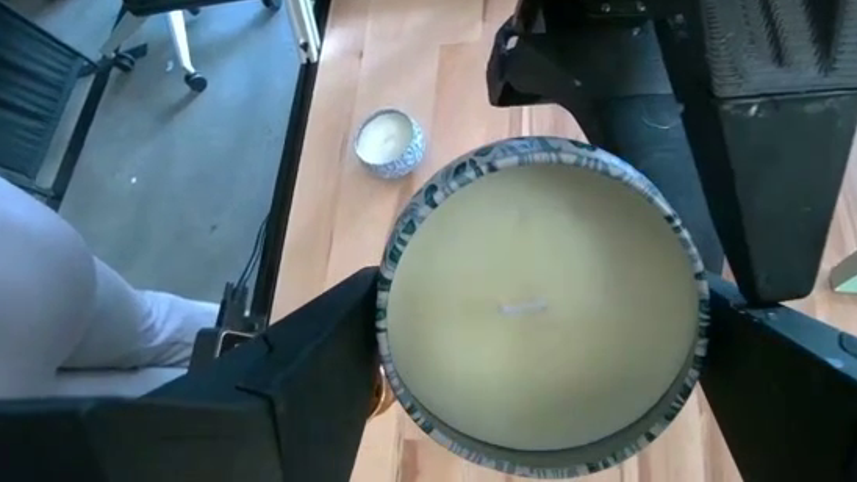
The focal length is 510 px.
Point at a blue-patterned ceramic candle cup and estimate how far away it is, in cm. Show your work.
Location: (541, 287)
Edge pixels: (377, 307), (707, 307)
Apparent size = 707 - 377 = 330 px
Actual size ≈ 5.9 cm
Depth = focal length · actual size / apparent size = 510 · 5.9 / 330 = 9.1 cm
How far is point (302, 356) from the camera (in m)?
0.067
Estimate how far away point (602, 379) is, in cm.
9.6
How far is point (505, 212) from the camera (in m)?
0.089
